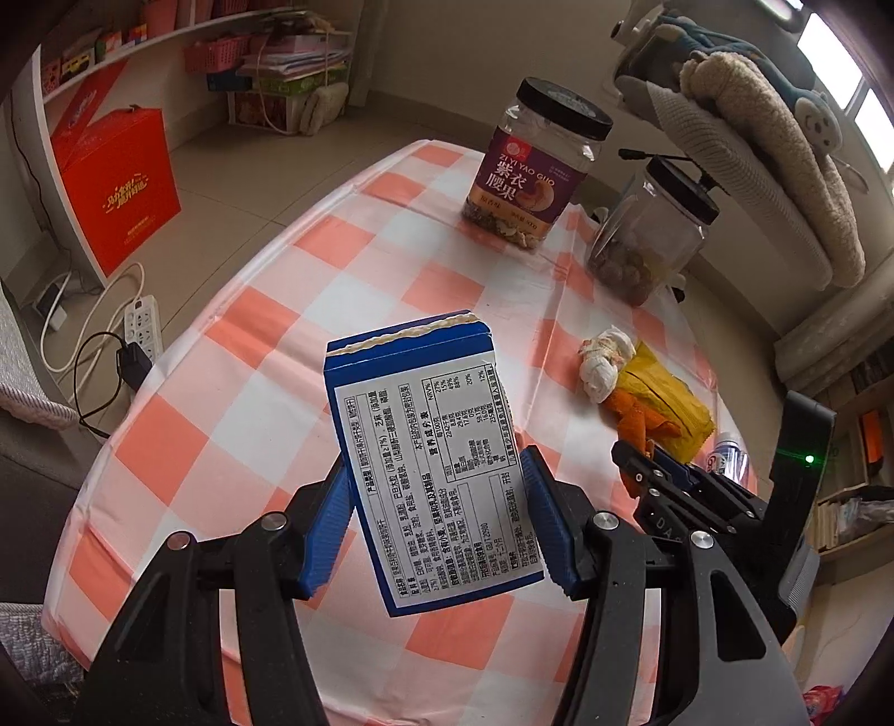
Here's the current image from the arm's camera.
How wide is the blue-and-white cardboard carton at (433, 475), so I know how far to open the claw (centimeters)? Roughly 5.5 centimeters.
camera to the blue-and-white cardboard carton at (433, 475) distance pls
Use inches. It's 4.1 inches away.
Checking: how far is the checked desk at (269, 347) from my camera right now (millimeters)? 223 millimeters.
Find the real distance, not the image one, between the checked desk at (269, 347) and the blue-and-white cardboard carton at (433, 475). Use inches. Around 6.9 inches.
